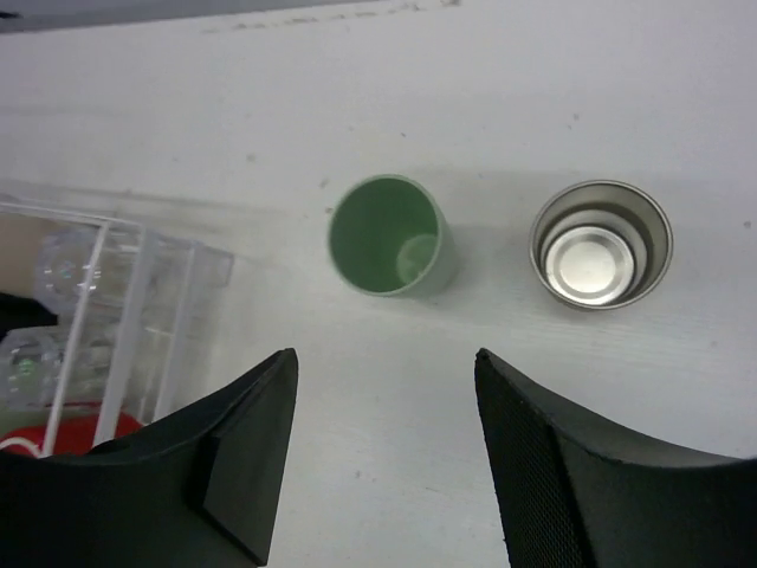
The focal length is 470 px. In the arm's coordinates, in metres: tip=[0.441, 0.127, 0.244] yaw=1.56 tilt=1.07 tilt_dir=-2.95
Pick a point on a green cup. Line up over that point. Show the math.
Green cup: pixel (390, 237)
Spot straight below the gripper: (488, 356)
Gap right in the image: about -0.070 m
Gap up in the image: about 0.094 m
Image right, in the arm's axes = (cos(yaw), sin(yaw)) = (cos(1.56), sin(1.56)) = (0.011, 1.000)
Image up, in the arm's axes = (-sin(yaw), cos(yaw)) = (-1.000, 0.011)
Move = gap right * image right + gap up * image up = -0.070 * (0.011, 1.000) + 0.094 * (-1.000, 0.011) = (-0.095, -0.069) m
Goal = tip + move = (0.441, 0.127) + (-0.095, -0.069) = (0.346, 0.058) m
Length of the move = sqrt((-0.095)^2 + (-0.069)^2) = 0.117 m
Lined up before the move (within 0.02 m)? 0.117 >= 0.02, so no
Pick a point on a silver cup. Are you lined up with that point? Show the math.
Silver cup: pixel (600, 245)
Spot straight below the gripper: (488, 356)
Gap right in the image: about 0.086 m
Gap up in the image: about 0.082 m
Image right, in the arm's axes = (cos(yaw), sin(yaw)) = (cos(1.56), sin(1.56)) = (0.011, 1.000)
Image up, in the arm's axes = (-sin(yaw), cos(yaw)) = (-1.000, 0.011)
Move = gap right * image right + gap up * image up = 0.086 * (0.011, 1.000) + 0.082 * (-1.000, 0.011) = (-0.081, 0.087) m
Goal = tip + move = (0.441, 0.127) + (-0.081, 0.087) = (0.360, 0.214) m
Length of the move = sqrt((-0.081)^2 + 0.087^2) = 0.119 m
Lined up (within 0.02 m)? 0.119 >= 0.02, so no
